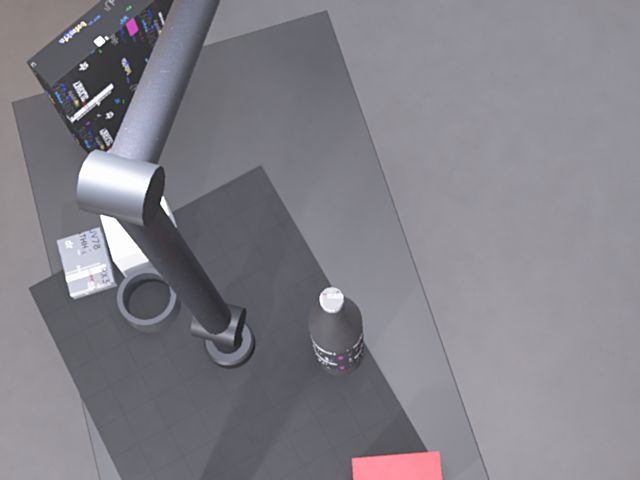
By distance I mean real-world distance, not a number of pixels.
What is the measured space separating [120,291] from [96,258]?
0.081 metres

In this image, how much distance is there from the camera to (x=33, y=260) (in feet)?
9.019

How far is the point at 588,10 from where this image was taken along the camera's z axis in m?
2.889

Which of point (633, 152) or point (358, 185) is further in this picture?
point (633, 152)

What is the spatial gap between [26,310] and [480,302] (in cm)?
106.5

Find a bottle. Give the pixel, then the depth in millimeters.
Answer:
(337, 333), 1573 millimeters

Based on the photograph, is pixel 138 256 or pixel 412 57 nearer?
pixel 138 256

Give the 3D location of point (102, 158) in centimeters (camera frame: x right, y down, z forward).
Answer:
(-20.1, -7.5, 106.3)

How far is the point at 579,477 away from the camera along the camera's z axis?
252.0 cm

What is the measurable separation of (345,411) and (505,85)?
1325mm

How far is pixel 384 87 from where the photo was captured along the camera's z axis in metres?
2.849

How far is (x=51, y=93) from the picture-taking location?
1.696 metres

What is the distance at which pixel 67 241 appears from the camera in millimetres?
1839

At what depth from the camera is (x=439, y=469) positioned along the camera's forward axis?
65.12 inches

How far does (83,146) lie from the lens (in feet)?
6.197

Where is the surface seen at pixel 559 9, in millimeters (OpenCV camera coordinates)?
(603, -581, 2894)

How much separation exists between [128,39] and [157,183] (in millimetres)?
686

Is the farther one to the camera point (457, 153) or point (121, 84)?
point (457, 153)
